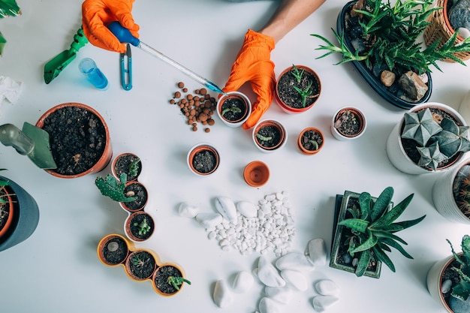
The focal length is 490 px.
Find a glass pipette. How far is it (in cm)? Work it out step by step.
Pixel: (149, 49)
Edge pixels: (109, 25), (226, 94)
Size in pixels = √((226 − 109)² + (94 − 25)²) = 136 px
Actual size ≈ 22.1 cm
Distance from the camera = focal length × actual size / size in pixels = 490 × 22.1 / 136 = 79.6 cm
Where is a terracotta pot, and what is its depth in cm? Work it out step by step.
Pixel: (106, 146)
Edge pixels: (59, 104), (100, 170)
Size in pixels = √((100 − 59)² + (170 − 104)²) = 78 px
Actual size ≈ 13.1 cm
Distance from the camera = focal length × actual size / size in pixels = 490 × 13.1 / 78 = 82.3 cm
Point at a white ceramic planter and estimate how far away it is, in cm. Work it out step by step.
Pixel: (399, 148)
Edge pixels: (393, 165), (453, 108)
Size in pixels = √((453 − 393)² + (165 − 108)²) = 83 px
Actual size ≈ 14.5 cm
Distance from the camera = focal length × actual size / size in pixels = 490 × 14.5 / 83 = 85.6 cm
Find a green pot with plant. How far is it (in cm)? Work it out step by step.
Pixel: (368, 232)
Edge pixels: (346, 271), (393, 188)
Size in pixels = √((393 − 346)² + (271 − 188)²) = 95 px
Actual size ≈ 15.8 cm
Distance from the camera = focal length × actual size / size in pixels = 490 × 15.8 / 95 = 81.5 cm
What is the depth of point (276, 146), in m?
0.873
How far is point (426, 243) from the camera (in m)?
0.879
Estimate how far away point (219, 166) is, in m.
0.883
